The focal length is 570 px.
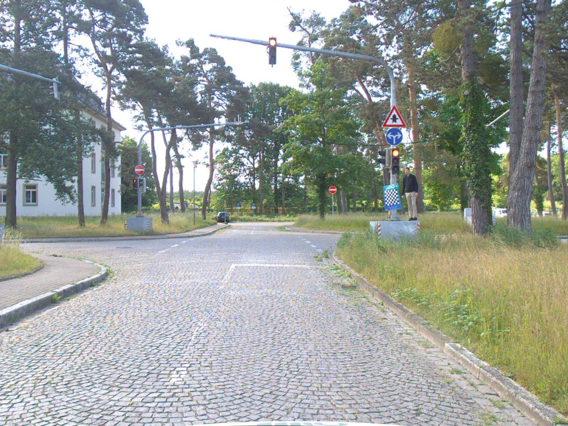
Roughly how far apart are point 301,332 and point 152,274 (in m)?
7.85

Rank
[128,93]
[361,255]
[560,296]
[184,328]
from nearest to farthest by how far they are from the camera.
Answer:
[560,296] < [184,328] < [361,255] < [128,93]

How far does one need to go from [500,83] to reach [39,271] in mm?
18829

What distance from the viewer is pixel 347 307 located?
376 inches

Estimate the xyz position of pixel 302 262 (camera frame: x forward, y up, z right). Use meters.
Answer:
(17.26, -1.43, 0.56)

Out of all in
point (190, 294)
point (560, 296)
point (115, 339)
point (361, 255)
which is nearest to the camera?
point (560, 296)

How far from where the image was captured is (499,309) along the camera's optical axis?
7.17 meters

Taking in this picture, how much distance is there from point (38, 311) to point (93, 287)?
305 centimetres

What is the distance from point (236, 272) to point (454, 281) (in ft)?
23.1

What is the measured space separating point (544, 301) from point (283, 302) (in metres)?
4.62

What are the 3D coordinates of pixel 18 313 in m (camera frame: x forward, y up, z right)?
(8.80, -1.49, -4.12)

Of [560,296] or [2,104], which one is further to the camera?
[2,104]

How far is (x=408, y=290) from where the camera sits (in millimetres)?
9221

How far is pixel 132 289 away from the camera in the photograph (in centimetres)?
1159

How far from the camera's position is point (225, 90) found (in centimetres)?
6404

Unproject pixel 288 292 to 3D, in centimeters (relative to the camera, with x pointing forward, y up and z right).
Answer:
(1084, -144, 8)

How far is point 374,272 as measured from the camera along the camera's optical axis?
12.9m

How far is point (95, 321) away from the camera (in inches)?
324

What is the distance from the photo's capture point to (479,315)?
7.00m

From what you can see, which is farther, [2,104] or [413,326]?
[2,104]

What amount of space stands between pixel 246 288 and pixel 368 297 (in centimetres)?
241

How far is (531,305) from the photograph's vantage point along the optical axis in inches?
248

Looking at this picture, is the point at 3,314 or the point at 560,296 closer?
the point at 560,296
